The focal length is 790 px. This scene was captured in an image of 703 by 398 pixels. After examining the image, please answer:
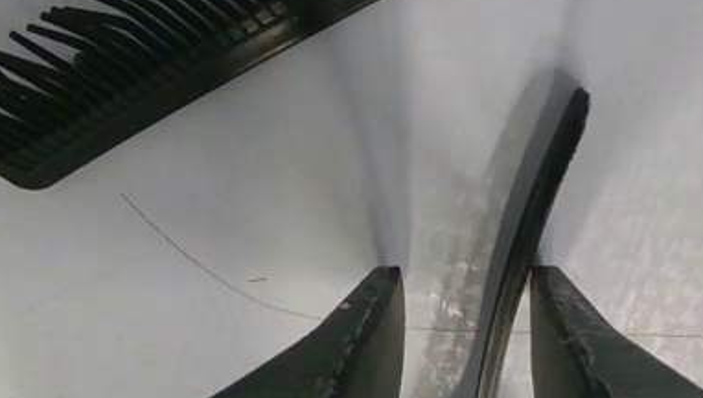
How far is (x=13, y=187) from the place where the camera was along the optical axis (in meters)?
0.154

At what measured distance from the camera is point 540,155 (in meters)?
0.132

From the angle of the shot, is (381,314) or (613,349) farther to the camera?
(381,314)

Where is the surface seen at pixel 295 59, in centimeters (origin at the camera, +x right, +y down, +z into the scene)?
(-0.8, -2.2, 12.8)

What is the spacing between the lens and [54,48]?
0.129 meters

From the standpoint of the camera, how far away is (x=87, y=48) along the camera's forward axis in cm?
12.7

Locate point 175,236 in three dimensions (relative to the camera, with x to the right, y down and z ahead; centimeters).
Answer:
(-3.2, 0.7, 15.7)

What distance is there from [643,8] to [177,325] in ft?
0.372

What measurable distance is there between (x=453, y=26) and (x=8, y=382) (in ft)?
0.446

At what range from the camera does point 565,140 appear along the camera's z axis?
0.128 meters

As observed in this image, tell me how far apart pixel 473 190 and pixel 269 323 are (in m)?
0.055

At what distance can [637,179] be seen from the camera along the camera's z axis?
0.132 m

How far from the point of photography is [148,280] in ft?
0.542

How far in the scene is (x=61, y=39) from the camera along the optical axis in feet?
0.412

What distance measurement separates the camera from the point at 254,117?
0.446 feet

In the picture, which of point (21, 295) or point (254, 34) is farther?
point (21, 295)

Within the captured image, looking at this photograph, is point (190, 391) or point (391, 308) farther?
point (190, 391)

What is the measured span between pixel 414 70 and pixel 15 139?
0.222 ft

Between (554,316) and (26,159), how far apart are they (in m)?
0.093

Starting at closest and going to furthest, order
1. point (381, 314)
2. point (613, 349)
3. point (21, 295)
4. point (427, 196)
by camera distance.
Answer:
point (613, 349), point (381, 314), point (427, 196), point (21, 295)

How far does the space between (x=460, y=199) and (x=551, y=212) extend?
0.016 metres

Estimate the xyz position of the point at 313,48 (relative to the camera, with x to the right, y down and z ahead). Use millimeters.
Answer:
(-5, -24, 126)

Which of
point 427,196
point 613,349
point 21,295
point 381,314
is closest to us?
point 613,349
